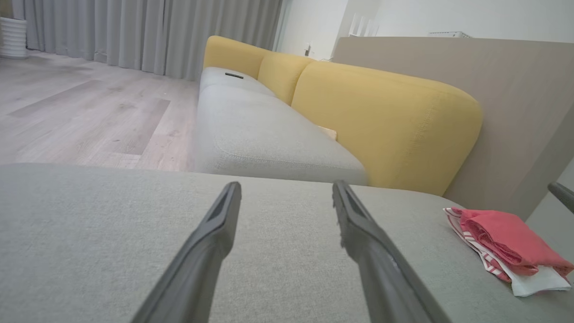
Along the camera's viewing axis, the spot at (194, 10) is 313.6 centimetres out.
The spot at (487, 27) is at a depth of 106.7 centimetres.
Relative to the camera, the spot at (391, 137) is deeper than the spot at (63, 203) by 55.1 centimetres.
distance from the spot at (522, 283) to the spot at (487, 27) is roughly 124.3 centimetres
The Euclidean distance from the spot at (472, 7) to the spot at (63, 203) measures 170.2 centimetres.
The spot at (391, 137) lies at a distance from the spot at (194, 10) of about 344.4 centimetres.
